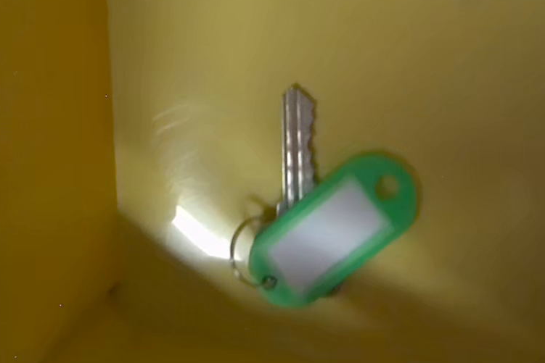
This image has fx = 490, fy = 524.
**Question:** How long is the green tag physically?
**Answer:** 0.050 metres

**Question:** From the key at <300, 178>, how far is the green tag at <358, 211>?
**Answer:** 0.017 metres

**Question:** Can I get the width of the green tag?
**Answer:** 0.022 metres

**Question:** Quick one: depth of the key at <300, 178>?
**Answer:** 0.131 metres

**Question:** What's the distance to the green tag from the camera position?
**Answer:** 0.125 metres

